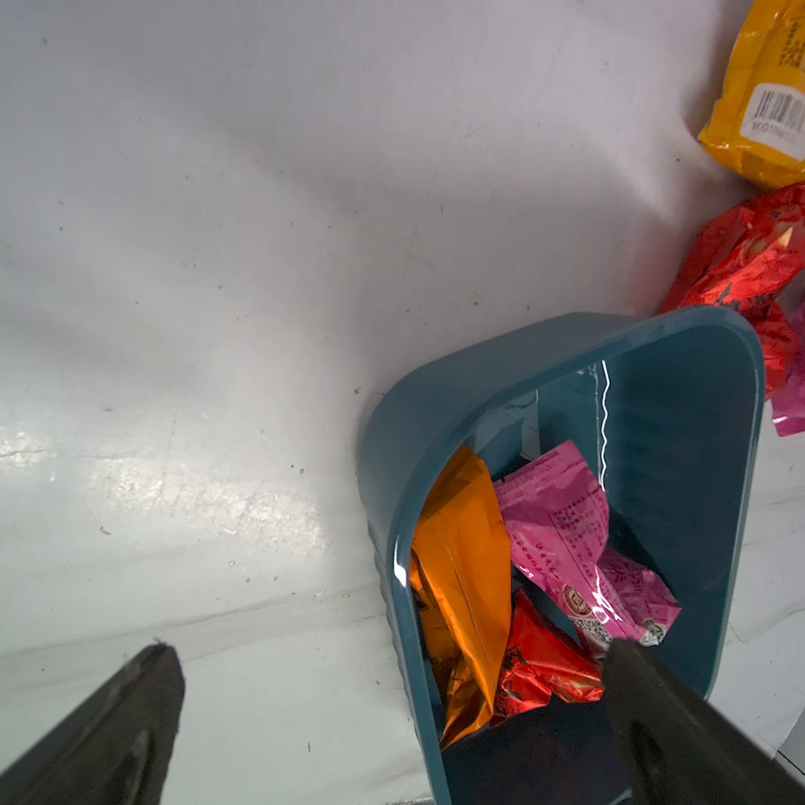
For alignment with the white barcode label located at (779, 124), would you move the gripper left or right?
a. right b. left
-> a
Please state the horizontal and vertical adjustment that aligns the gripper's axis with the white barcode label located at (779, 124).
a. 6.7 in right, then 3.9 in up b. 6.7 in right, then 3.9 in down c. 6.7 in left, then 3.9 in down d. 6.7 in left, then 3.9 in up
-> a
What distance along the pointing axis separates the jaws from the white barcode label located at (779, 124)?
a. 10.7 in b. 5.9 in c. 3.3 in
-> b
